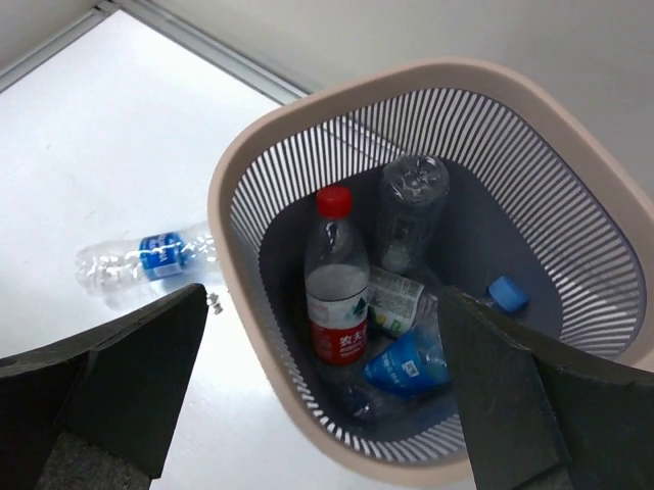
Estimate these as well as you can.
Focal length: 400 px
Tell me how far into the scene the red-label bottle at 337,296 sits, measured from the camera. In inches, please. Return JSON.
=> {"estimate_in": 15.2}
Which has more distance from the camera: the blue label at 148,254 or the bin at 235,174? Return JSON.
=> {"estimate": "blue label"}
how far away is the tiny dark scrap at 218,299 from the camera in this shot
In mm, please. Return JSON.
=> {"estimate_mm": 529}
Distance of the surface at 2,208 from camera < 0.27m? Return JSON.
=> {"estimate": false}
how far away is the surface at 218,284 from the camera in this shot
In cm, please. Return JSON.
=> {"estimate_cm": 53.8}
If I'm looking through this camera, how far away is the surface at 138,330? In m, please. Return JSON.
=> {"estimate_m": 0.098}
